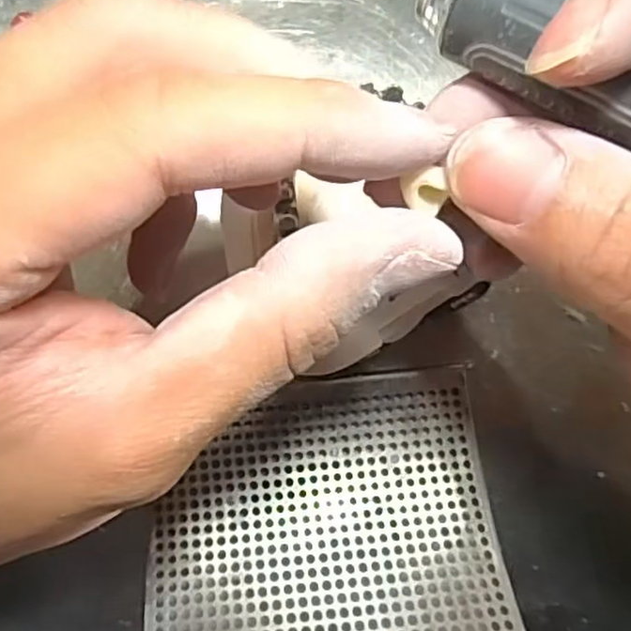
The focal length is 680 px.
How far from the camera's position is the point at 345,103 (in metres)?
0.100

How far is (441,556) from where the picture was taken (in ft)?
0.661

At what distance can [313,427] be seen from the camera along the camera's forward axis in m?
0.211

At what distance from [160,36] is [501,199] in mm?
59

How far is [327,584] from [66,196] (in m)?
0.144

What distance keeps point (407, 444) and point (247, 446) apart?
48mm

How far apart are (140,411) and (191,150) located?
4.3 cm

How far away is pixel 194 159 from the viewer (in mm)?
93

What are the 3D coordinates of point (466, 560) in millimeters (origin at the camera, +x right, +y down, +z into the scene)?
(40, 66, 201)

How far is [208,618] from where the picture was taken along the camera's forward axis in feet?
0.627

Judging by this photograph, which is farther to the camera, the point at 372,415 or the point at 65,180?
the point at 372,415

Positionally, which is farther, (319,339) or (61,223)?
(319,339)

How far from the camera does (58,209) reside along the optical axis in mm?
89

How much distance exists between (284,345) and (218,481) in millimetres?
107

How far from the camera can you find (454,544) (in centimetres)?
20.3

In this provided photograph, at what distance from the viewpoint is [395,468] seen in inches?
8.27

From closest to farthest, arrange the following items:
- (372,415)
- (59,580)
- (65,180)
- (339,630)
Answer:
(65,180)
(339,630)
(372,415)
(59,580)

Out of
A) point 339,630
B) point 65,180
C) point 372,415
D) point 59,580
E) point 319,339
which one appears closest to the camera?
point 65,180

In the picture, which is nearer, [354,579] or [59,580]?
[354,579]

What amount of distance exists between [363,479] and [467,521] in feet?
0.101

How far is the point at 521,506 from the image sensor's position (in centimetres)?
22.8

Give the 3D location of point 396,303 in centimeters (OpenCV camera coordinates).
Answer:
(2.1, -0.4, 18.8)

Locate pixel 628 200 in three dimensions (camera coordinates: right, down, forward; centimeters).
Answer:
(4.4, -1.7, 10.0)
